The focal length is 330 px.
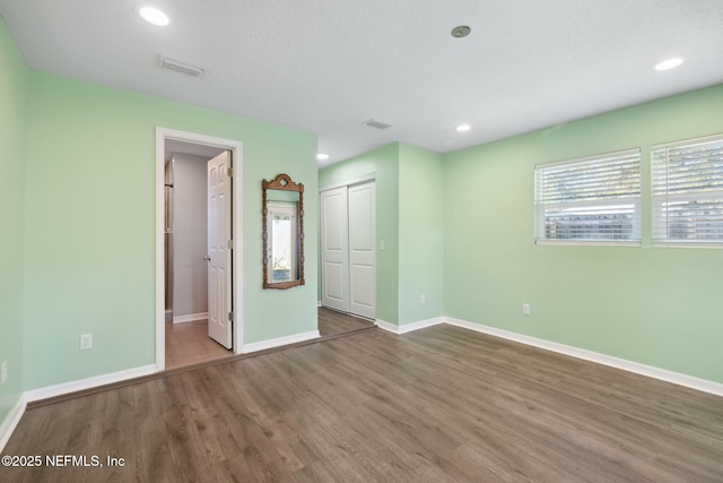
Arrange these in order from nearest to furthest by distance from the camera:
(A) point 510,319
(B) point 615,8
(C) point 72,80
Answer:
(B) point 615,8 < (C) point 72,80 < (A) point 510,319

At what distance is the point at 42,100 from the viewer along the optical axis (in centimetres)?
249

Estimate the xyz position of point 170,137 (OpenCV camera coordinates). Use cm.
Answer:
(-179, -97, 304)

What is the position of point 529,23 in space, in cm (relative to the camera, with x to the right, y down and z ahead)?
(99, -129, 193)

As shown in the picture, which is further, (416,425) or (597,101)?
(597,101)

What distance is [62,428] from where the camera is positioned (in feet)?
6.94

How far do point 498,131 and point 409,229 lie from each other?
1585 millimetres

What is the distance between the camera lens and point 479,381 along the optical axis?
9.30ft

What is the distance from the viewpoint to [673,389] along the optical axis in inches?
106

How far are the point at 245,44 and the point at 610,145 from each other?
11.2 ft

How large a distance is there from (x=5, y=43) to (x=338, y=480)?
10.3ft

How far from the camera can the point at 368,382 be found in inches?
111

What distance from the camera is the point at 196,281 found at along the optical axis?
4.96m

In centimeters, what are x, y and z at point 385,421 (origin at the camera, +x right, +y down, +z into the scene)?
(17, 122, 222)

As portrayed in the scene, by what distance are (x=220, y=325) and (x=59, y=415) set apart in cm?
155

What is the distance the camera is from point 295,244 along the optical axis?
3.90m

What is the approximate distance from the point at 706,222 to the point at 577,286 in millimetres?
1136

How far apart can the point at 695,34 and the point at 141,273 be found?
4.39 metres

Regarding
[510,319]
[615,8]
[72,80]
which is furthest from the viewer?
[510,319]

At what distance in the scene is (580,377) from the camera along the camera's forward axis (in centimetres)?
293

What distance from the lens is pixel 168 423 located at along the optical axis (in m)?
2.18

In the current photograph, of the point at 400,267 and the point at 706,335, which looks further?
the point at 400,267

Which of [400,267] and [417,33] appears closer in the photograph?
[417,33]
